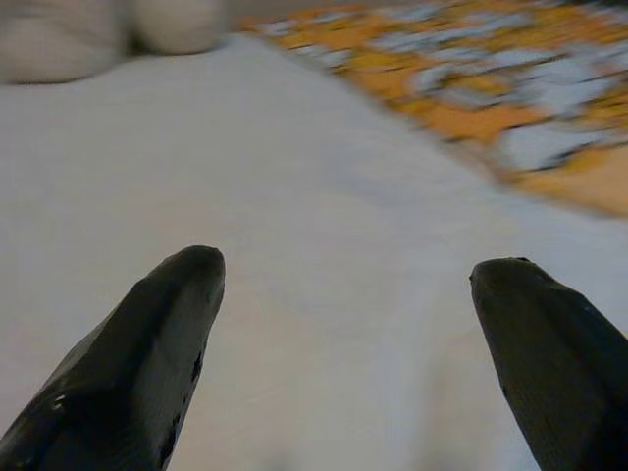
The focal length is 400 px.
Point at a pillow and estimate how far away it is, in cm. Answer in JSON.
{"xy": [182, 26], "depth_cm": 93.7}
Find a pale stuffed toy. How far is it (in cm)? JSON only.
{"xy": [53, 39], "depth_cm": 88.6}
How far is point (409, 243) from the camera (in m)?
0.37
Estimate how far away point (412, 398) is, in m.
0.25
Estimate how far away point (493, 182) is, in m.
0.43
